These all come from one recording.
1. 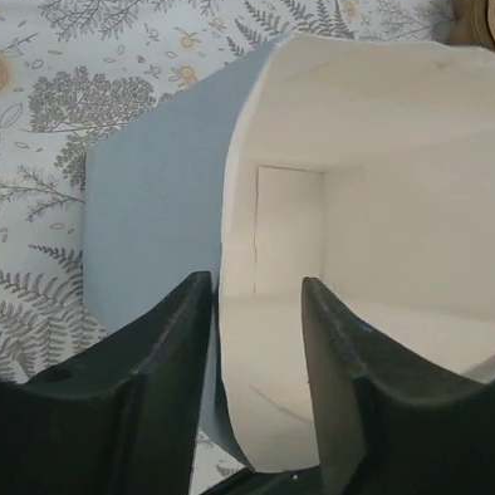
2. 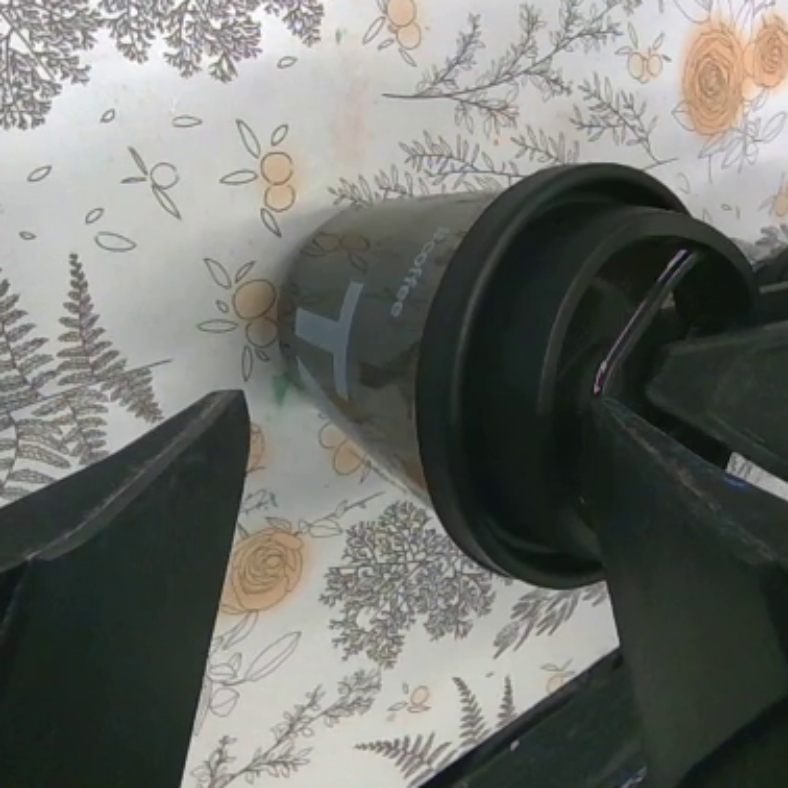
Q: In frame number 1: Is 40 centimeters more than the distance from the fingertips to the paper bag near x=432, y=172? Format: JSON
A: {"result": true}
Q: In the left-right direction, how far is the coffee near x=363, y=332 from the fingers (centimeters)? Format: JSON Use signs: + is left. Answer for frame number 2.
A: {"left_cm": 1.1}
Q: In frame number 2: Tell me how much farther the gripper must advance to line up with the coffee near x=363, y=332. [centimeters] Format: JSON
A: {"result_cm": 3.1}
